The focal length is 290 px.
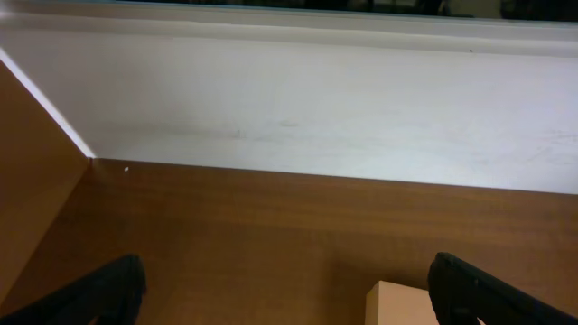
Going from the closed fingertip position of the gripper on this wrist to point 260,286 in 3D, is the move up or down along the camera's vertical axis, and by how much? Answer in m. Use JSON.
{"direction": "down", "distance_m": 0.214}

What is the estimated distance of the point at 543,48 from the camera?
451mm

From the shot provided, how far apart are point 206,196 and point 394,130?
0.46 m

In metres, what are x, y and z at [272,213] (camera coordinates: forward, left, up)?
(0.689, 0.042, -0.118)

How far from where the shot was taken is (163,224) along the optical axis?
26.34 inches

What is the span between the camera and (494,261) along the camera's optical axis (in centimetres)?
62.5

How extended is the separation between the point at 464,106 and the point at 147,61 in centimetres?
59.3

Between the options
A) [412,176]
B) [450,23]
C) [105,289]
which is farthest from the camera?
[412,176]

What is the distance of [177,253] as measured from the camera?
0.63 metres

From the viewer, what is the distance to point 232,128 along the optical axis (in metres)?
0.65

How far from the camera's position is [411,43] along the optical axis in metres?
0.46

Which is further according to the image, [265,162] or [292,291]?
[265,162]

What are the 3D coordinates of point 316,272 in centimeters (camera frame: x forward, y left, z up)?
(60.6, -5.5, -22.6)

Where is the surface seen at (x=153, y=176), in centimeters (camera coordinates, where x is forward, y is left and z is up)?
(75.2, 35.0, -3.4)

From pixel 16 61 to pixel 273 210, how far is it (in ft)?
1.94

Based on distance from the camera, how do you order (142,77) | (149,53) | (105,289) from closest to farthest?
(105,289)
(149,53)
(142,77)

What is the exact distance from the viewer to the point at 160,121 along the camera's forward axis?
0.66 meters

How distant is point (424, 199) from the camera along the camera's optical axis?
2.359 feet

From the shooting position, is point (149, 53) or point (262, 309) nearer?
point (149, 53)

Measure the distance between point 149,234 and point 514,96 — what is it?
78.1cm

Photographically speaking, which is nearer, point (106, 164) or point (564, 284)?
point (564, 284)

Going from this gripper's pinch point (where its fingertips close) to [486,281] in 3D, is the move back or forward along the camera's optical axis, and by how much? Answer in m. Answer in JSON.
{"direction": "back", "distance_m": 0.024}

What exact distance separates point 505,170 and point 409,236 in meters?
0.28

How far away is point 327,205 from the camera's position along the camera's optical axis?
70.4cm

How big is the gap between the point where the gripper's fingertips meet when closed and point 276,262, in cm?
55.3

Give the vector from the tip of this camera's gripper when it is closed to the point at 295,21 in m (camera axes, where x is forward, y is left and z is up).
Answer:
(0.373, -0.010, 0.261)

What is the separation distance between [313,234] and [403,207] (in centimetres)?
23.0
